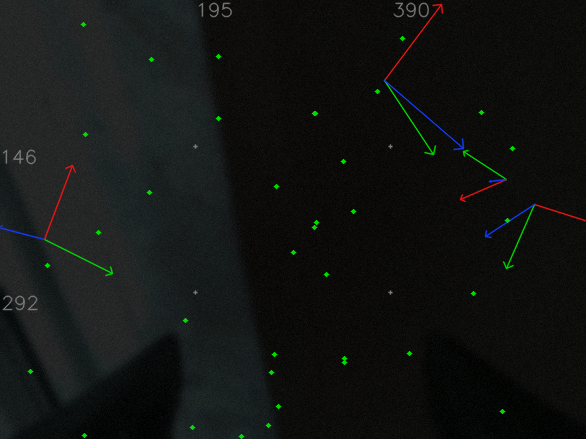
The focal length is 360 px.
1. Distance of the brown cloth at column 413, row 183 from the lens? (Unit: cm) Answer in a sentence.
The depth at the brown cloth at column 413, row 183 is 12.9 cm.
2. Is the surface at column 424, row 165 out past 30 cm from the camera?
nope
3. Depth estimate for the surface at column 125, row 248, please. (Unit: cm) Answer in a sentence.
Looking through the camera, the surface at column 125, row 248 is about 11.3 cm away.
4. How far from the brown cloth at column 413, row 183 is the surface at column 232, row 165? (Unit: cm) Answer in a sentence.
distance from the surface at column 232, row 165 to the brown cloth at column 413, row 183 is roughly 6.4 cm
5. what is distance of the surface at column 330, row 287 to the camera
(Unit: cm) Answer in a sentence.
Seen from the camera, the surface at column 330, row 287 lies at a depth of 13.2 cm.
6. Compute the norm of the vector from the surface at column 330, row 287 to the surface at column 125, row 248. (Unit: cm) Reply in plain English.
Straight-line distance, the surface at column 330, row 287 to the surface at column 125, row 248: 7.1 cm.
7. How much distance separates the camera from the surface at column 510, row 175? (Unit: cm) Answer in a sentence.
The distance between the lens and the surface at column 510, row 175 is 13.7 cm.
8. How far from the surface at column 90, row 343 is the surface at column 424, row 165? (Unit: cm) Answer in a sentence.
The distance separating the surface at column 424, row 165 and the surface at column 90, row 343 is roughly 13.5 cm.
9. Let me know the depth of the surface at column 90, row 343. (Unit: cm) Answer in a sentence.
From where the picture was taken, the surface at column 90, row 343 is about 12.7 cm away.
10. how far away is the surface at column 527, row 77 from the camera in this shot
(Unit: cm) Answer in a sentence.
From where the picture was taken, the surface at column 527, row 77 is about 12.8 cm away.
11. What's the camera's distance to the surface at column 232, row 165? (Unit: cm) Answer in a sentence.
Seen from the camera, the surface at column 232, row 165 lies at a depth of 11.3 cm.
